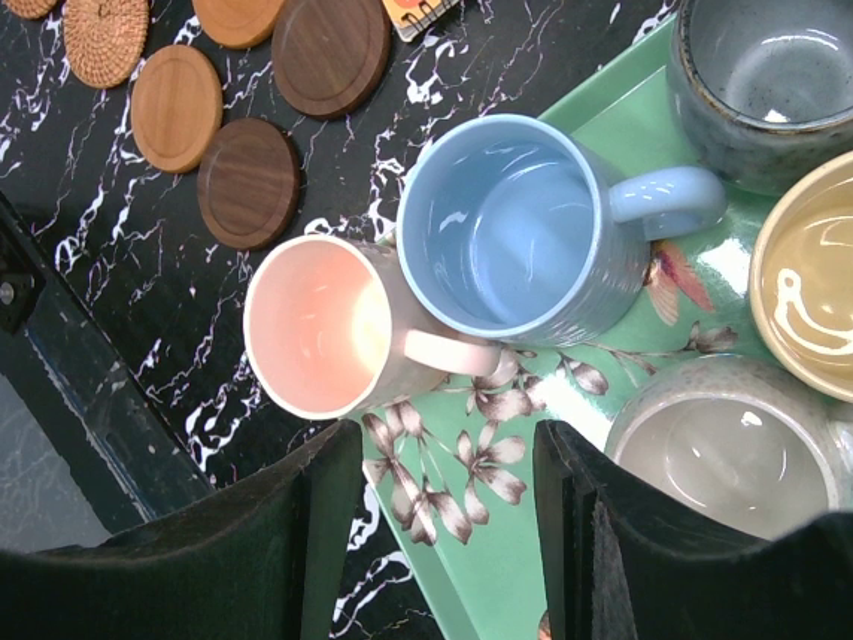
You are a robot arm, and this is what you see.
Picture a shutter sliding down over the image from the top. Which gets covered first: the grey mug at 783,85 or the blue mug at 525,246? the grey mug
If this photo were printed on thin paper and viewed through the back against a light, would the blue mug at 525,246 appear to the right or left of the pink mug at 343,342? left
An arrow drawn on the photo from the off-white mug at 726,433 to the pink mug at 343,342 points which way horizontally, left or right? left
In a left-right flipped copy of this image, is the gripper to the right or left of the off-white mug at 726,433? right
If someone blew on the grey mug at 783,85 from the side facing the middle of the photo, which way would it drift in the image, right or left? right
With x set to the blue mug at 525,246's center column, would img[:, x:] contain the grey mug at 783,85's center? yes
